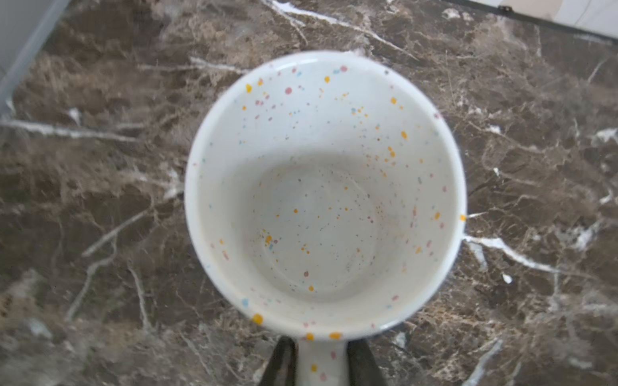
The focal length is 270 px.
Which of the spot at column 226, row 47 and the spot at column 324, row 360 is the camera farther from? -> The spot at column 226, row 47
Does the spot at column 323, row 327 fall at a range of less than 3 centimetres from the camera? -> Nope
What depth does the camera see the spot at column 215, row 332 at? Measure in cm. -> 15.8 centimetres
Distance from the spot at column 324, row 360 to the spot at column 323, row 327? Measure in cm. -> 1.7 centimetres
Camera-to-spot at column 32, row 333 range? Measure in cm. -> 15.5 centimetres
